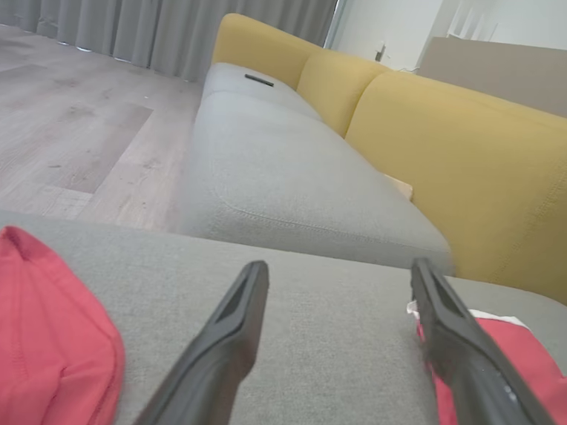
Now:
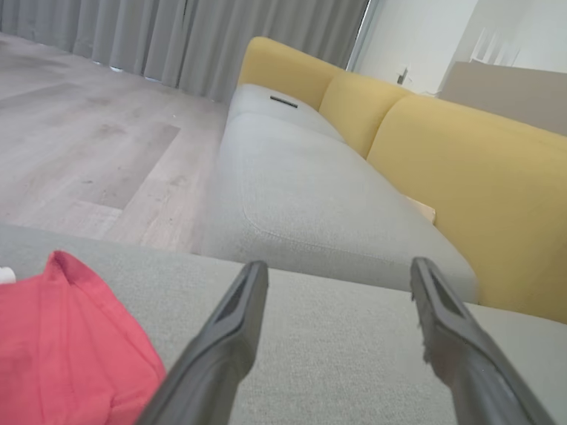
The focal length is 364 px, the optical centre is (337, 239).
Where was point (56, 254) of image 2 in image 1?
[8, 230]
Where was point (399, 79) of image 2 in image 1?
[377, 56]
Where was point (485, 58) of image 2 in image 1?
[462, 33]
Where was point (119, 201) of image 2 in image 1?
[90, 185]
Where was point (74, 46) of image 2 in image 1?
[38, 26]
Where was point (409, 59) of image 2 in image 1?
[387, 35]
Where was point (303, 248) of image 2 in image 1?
[276, 224]
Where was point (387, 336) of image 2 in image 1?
[357, 305]
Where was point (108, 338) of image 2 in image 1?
[63, 312]
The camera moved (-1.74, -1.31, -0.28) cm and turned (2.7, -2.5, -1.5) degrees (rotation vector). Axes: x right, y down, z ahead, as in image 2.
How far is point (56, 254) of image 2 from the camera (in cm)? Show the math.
Same point in image 1: (8, 230)
Lens distortion: too large to triangulate
Depth ~ 28.8 cm
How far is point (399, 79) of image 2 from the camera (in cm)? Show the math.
Same point in image 1: (377, 56)
Lens distortion: small
Corrected for the turn = (377, 56) rotated by (-2.7, 2.5, 1.5) degrees = (397, 77)
Parallax in x = 397 - 399 = -2 px, too small to triangulate
Depth ~ 231.8 cm
